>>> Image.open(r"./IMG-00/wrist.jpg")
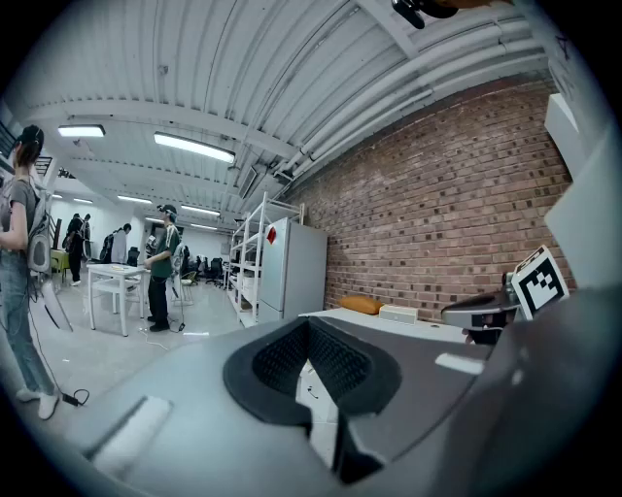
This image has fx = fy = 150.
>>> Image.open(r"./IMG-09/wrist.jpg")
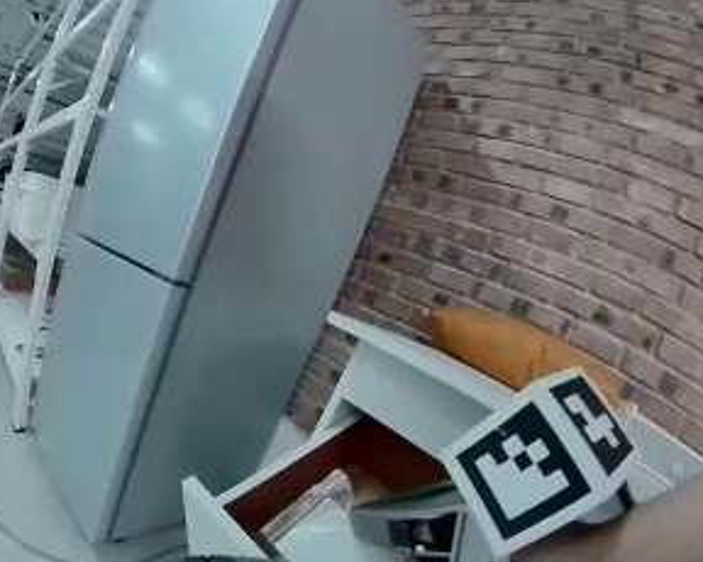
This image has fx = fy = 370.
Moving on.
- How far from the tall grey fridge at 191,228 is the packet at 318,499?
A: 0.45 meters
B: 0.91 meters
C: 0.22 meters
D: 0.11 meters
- A
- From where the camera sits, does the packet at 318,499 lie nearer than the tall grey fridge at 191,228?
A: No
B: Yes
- B
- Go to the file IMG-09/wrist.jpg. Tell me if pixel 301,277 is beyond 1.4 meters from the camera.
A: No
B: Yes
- A
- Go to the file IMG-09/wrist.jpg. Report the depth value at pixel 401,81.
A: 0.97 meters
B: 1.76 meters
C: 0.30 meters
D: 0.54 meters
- A
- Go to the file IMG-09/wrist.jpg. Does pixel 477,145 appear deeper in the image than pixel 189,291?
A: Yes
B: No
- A
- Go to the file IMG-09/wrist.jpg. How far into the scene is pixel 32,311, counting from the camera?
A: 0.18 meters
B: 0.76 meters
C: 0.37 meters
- B
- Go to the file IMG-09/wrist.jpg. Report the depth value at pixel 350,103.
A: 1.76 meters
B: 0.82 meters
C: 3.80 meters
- B
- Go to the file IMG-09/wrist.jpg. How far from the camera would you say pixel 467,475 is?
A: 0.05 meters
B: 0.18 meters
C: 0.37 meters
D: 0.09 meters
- B
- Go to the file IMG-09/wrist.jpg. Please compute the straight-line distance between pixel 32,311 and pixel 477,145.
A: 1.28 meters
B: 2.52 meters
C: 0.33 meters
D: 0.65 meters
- A
